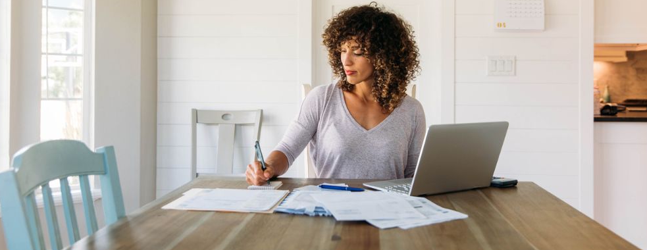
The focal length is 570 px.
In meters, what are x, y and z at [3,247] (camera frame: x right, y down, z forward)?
(-1.41, 0.54, 2.50)

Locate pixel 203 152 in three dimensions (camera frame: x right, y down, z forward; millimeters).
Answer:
(-712, 162, 3353)

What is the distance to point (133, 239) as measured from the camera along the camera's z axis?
1.03m

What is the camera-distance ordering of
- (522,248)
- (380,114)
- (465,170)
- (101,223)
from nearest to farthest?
(522,248), (465,170), (380,114), (101,223)

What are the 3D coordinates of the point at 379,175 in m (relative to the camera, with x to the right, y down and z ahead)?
(0.19, 0.18, 1.97)

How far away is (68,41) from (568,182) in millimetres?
2843

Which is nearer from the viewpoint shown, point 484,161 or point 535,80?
point 484,161

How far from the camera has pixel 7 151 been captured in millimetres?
2629

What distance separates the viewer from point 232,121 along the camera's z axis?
10.8ft

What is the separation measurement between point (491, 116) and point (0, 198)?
2744 mm

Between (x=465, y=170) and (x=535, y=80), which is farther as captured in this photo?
(x=535, y=80)

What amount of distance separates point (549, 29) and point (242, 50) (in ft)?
5.73

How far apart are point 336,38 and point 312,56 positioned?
1265 millimetres

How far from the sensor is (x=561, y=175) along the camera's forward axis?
323 centimetres

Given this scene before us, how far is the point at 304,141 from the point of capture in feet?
6.60

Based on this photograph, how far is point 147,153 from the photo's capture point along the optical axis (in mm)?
3333

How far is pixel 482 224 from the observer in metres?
1.16

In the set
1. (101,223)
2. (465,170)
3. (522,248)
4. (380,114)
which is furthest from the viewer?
(101,223)

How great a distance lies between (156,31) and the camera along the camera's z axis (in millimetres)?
3372

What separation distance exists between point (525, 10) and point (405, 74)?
4.60 ft

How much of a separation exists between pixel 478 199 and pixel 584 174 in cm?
208

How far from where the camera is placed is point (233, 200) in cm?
134

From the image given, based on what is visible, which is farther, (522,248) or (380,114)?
(380,114)
